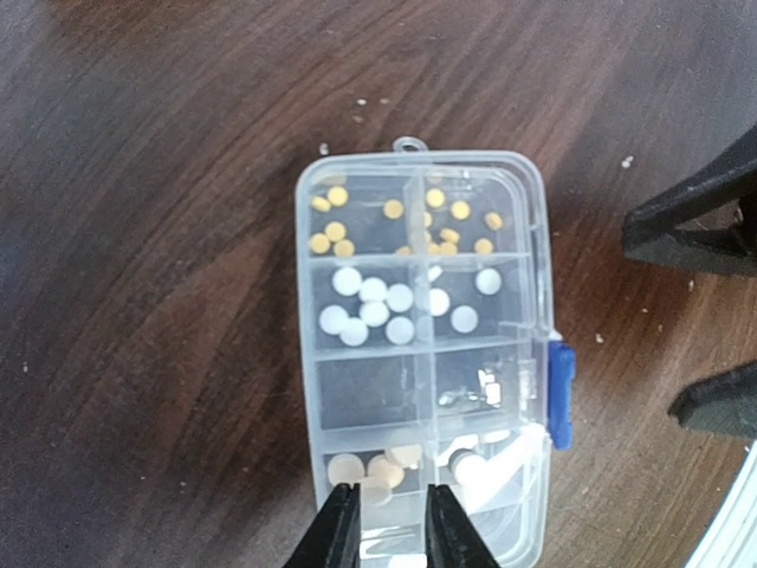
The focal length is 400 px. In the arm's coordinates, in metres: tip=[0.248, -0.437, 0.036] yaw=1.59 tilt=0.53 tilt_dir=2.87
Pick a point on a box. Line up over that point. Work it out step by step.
Box: pixel (420, 160)
Spot straight below the gripper: (385, 483)
Gap right in the picture ≈ 0.010 m
Gap up in the picture ≈ 0.094 m
Picture right, in the arm's axes = (cos(yaw), sin(yaw)) = (cos(1.59), sin(1.59)) = (-0.019, 1.000)
Picture up, in the arm's axes = (-sin(yaw), cos(yaw)) = (-1.000, -0.019)
Move = gap right × picture right + gap up × picture up = 0.010 × (-0.019, 1.000) + 0.094 × (-1.000, -0.019) = (-0.094, 0.008) m
Goal = tip + move = (0.248, -0.437) + (-0.094, 0.008) = (0.154, -0.429) m
Length of the move = √((-0.094)² + 0.008²) = 0.094 m
Lined up already (within 0.02 m)? 0.094 ≥ 0.02, so no
